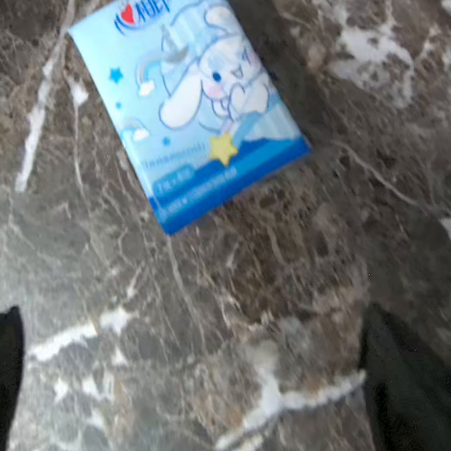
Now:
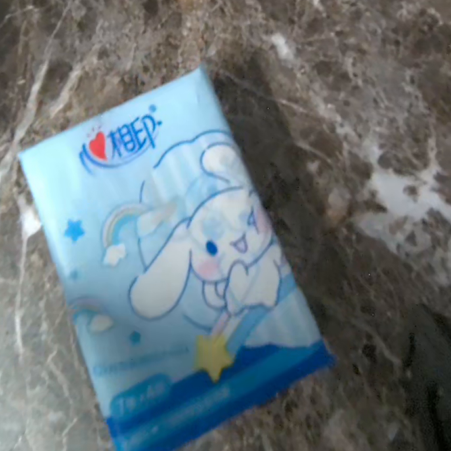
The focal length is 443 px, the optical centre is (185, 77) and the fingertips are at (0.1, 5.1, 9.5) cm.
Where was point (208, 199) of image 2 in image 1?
[211, 43]
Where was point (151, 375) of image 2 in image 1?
[180, 165]
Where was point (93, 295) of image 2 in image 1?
[133, 117]
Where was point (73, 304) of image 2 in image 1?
[119, 124]
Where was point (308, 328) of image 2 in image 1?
[290, 127]
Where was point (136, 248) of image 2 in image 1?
[161, 82]
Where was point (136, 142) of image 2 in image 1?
[155, 9]
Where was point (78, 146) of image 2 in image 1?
[112, 16]
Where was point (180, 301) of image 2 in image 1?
[196, 115]
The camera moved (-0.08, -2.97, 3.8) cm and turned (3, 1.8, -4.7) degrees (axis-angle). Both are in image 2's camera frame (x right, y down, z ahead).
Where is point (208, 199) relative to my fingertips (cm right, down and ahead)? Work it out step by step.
Match in image 1: (211, 43)
Lens distortion: small, but non-square pixels can throw off triangulation
Depth ≈ 10.7 cm
Right of the camera ≈ 0.5 cm
Down from the camera ≈ 2.7 cm
Offset = (right, down, depth) − fingertips = (0.5, 2.7, 10.7) − (0.1, 5.1, 9.5) = (0.4, -2.4, 1.2) cm
Would closing now pinch that exact spot? no
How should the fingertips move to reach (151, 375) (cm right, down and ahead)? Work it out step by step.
Match in image 1: (180, 165)
Lens distortion: small
Without the rotation = (180, 165) rotated by (-3, -1.8, 4.7) degrees = (158, 188)
Parallax in y = 188 − 375 = -187 px
Pixels from centre = 188 − 77 = 111 px
Depth = (focal length × move down − pixels from centre × move ahead) ÷ parallax = (443 × (-2.97) − 111 × 3.8) ÷ (-187) = (-1315.71 − 421.8) ÷ (-187) = -1737.51 ÷ (-187) = 9.3 cm
Right of the camera ≈ -0.7 cm
Down from the camera ≈ 5.8 cm
Offset = (right, down, depth) − fingertips = (-0.7, 5.8, 9.3) − (0.1, 5.1, 9.5) = (-0.8, 0.7, -0.2) cm
Would closing now pinch that exact spot? yes
